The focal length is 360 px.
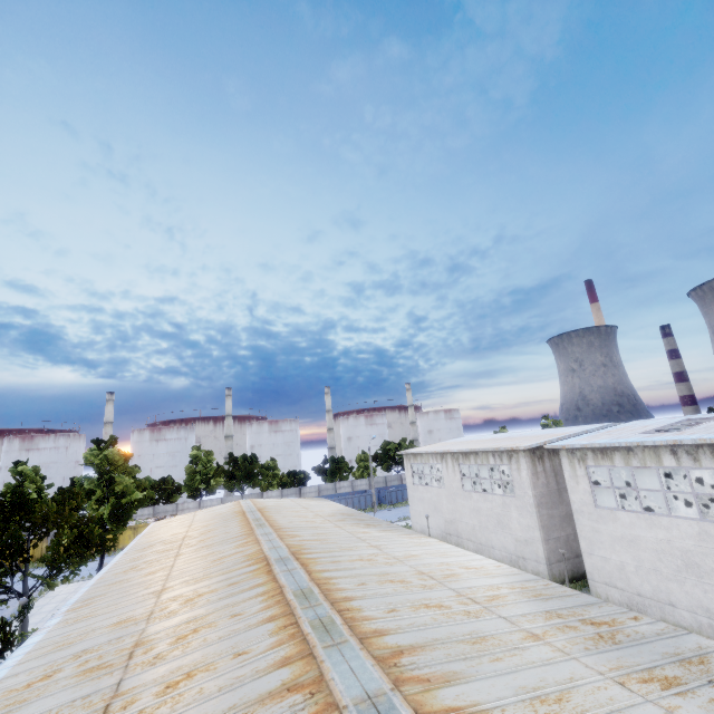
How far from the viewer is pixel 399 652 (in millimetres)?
5957

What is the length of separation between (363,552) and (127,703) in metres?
7.86

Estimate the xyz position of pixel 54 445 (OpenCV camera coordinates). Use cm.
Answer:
(-6040, 1769, 7119)

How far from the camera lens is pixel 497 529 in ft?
81.0

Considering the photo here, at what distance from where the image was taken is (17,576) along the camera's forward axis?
34.3 m

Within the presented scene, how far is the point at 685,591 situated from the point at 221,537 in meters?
20.0

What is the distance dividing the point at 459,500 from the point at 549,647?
23.8m

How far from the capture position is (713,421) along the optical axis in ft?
56.8

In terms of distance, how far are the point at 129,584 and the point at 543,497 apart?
2181 cm

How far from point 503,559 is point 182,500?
73345 mm

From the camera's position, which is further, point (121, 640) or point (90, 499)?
point (90, 499)

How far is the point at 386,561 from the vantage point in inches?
449

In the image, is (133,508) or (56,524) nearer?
(56,524)

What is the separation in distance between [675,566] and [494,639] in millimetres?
14387

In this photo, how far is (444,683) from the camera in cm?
513

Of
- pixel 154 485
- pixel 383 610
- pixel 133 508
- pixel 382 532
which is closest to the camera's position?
pixel 383 610

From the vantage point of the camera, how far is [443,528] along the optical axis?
3058cm

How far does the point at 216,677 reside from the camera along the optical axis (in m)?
5.95

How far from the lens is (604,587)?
1781 centimetres

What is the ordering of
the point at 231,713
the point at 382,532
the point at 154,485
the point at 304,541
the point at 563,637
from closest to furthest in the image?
the point at 231,713 < the point at 563,637 < the point at 304,541 < the point at 382,532 < the point at 154,485

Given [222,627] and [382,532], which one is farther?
[382,532]

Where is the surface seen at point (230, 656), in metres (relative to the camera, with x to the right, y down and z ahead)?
(-2.30, 5.45, 6.50)

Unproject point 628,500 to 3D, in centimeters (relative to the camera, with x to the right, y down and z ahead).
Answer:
(1581, 834, 2078)
